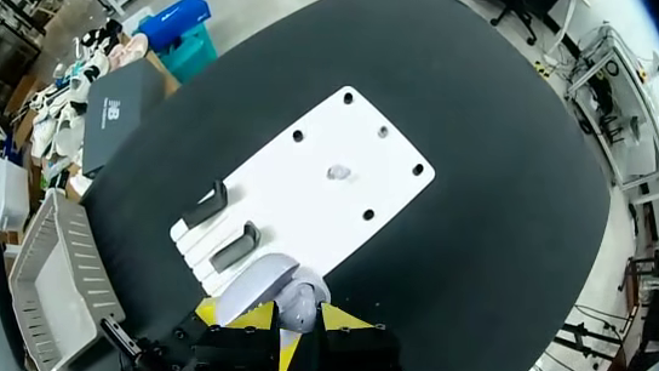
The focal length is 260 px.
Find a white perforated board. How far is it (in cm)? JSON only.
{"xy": [315, 218], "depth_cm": 27.8}
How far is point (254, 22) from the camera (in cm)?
131.4
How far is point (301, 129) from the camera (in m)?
0.296
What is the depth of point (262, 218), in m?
0.285
